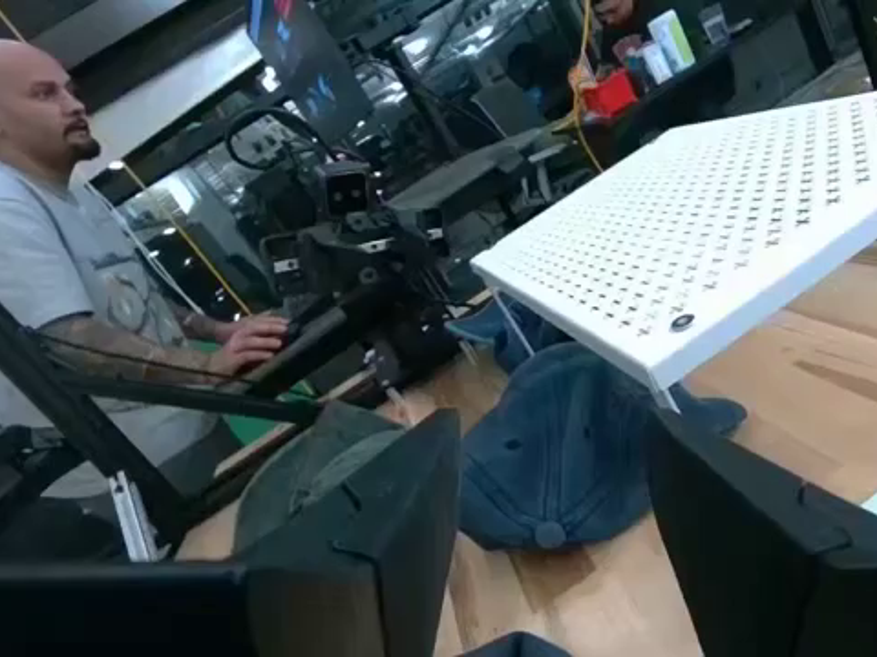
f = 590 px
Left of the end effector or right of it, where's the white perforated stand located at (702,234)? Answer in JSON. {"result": "right"}
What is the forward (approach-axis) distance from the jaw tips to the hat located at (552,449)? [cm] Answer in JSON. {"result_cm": 22.8}
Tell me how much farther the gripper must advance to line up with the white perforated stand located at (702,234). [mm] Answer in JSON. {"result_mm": 184}
